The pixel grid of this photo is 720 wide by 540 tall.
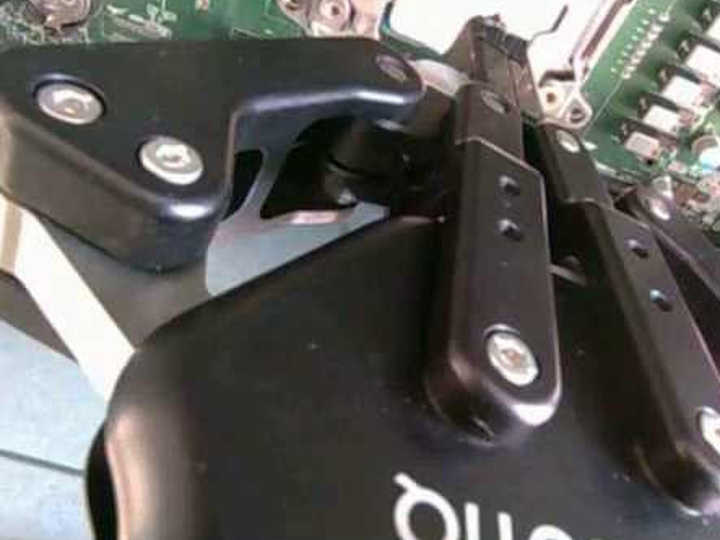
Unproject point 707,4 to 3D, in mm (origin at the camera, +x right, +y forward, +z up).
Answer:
(97, 171, 74)

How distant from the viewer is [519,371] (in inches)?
2.47

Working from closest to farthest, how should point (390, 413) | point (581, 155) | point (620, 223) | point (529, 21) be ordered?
point (390, 413) → point (620, 223) → point (581, 155) → point (529, 21)

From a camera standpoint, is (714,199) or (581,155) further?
(714,199)

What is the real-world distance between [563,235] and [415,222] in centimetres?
2.7

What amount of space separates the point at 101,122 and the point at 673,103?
6.74 inches

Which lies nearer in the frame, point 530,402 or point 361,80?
point 530,402

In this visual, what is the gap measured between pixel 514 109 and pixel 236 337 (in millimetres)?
75

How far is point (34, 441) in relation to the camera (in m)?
0.153

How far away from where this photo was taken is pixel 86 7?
0.199 meters

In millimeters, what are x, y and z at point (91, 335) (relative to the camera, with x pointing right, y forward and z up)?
(-28, 71, -7)

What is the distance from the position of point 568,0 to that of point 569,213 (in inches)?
3.94

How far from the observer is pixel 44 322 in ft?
0.284

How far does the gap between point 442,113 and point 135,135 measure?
0.186ft

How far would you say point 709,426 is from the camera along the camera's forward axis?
0.215 ft

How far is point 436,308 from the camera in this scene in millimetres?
70

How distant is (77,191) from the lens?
0.070 m

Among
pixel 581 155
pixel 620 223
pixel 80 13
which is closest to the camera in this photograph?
pixel 620 223

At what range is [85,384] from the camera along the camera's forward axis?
0.546 feet

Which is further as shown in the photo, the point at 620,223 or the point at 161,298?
the point at 620,223

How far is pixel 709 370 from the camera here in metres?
0.074

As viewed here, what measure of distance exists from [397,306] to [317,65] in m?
0.045

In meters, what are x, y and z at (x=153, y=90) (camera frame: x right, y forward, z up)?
(-0.025, 0.080, 0.022)
